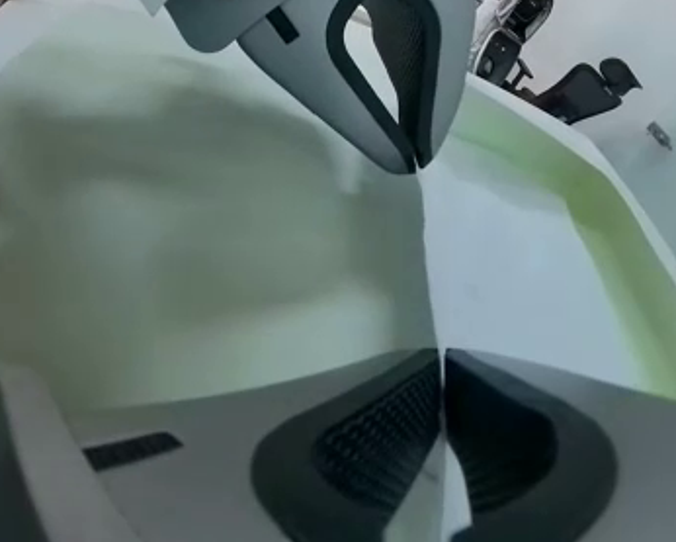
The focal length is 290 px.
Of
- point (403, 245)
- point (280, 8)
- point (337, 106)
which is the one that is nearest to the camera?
point (280, 8)

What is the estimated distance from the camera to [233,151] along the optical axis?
0.151 m

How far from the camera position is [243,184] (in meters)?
0.147

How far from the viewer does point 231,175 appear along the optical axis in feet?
0.484

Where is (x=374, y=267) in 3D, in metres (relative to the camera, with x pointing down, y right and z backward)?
(-0.002, 0.017, -0.145)

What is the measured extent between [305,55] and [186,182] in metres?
0.086

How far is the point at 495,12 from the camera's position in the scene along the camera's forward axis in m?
1.301

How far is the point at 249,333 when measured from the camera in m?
0.133

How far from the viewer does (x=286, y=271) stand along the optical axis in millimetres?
140

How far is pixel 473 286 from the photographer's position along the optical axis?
5.85 inches

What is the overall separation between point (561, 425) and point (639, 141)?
2.390m

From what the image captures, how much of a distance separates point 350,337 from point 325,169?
0.286 ft

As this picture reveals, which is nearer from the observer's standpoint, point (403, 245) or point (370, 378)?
point (370, 378)

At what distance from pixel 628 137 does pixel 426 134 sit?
2.341m

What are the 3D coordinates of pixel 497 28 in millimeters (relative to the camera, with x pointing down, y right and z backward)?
(-1642, 978, -1345)

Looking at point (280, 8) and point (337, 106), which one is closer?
point (280, 8)

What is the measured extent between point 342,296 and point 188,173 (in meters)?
0.098

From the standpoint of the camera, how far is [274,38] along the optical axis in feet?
0.290

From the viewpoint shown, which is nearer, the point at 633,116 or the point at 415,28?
the point at 415,28

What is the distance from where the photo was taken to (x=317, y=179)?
15.4cm

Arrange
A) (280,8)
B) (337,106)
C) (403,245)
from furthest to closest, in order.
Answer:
1. (403,245)
2. (337,106)
3. (280,8)

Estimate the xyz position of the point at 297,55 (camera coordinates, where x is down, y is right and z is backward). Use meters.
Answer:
(-0.077, -0.020, -0.095)

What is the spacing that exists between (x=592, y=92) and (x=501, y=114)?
1823 mm
